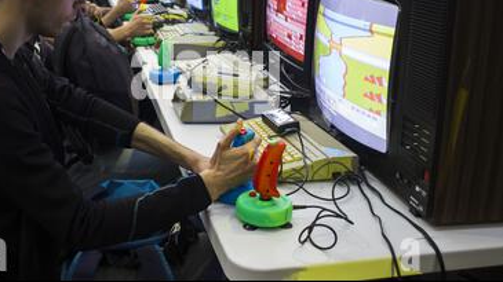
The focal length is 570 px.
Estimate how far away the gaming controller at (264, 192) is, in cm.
119.2
